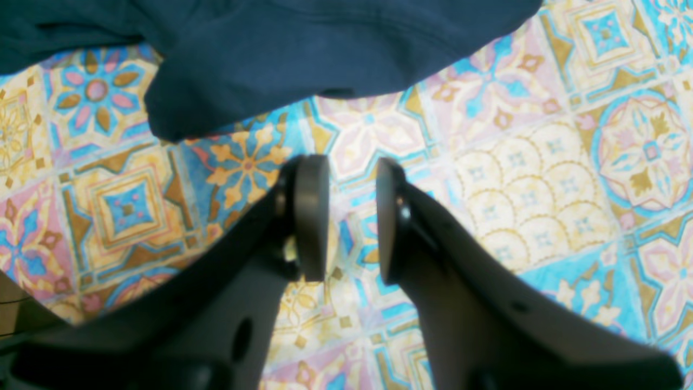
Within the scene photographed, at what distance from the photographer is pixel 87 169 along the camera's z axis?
20.4cm

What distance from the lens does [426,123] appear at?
0.672 feet

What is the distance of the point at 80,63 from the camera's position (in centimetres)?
20.7

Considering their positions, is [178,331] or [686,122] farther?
[686,122]

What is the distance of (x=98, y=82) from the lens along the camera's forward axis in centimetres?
20.7

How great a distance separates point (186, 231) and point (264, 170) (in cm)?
6.7

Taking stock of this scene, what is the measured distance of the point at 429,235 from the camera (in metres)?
0.078

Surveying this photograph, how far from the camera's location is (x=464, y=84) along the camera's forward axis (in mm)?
206

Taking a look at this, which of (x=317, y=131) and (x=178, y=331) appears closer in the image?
(x=178, y=331)

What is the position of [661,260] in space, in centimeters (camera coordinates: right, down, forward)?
(21.2, 4.4, 19.7)

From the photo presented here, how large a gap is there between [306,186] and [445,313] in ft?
0.168

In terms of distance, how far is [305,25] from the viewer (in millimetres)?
189

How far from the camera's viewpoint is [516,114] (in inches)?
8.02

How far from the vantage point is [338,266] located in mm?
200

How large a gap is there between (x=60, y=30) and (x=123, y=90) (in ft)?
0.199

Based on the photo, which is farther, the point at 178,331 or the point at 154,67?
the point at 154,67

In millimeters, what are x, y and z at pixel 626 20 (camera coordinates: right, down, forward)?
(198, -124, 206)

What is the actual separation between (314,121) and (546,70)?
0.165 m

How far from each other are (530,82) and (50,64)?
340mm

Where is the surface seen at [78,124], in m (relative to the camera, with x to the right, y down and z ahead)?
(-0.188, -0.050, 0.206)

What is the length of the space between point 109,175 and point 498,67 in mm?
281
